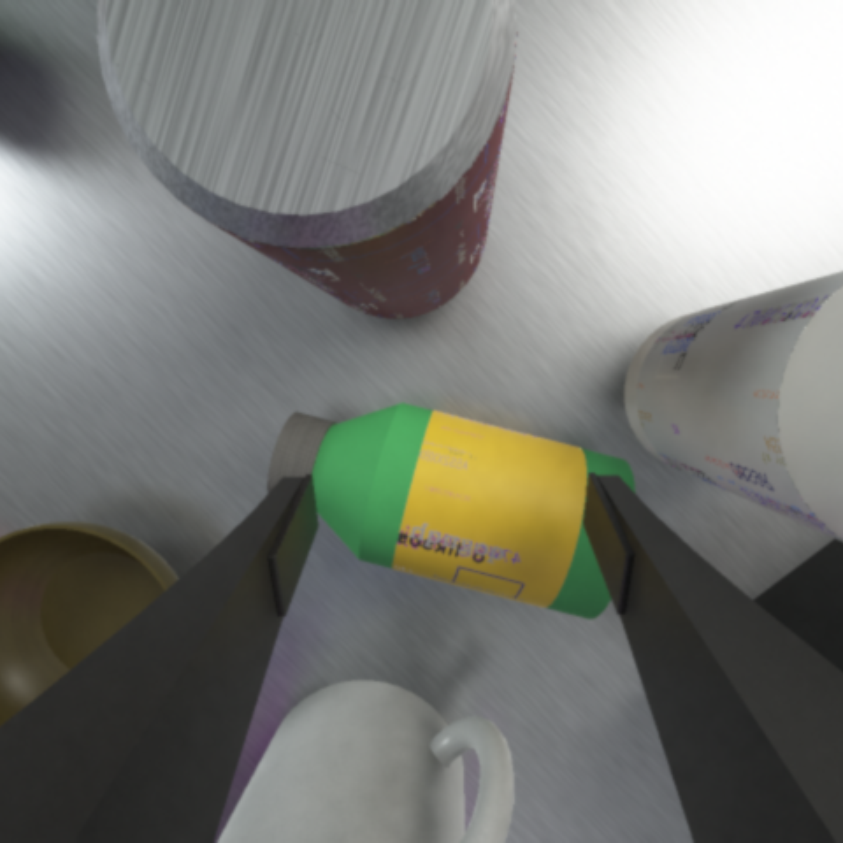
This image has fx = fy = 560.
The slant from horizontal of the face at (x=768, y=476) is 90 deg.
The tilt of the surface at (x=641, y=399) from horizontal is 90 deg.
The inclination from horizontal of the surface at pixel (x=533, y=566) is 17 deg.
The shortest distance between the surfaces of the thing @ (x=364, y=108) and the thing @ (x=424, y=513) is 3.0 cm.
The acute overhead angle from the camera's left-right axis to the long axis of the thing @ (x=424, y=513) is 14 deg.
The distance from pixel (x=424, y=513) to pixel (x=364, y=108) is 10.5 cm.
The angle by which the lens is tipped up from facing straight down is 6 deg.
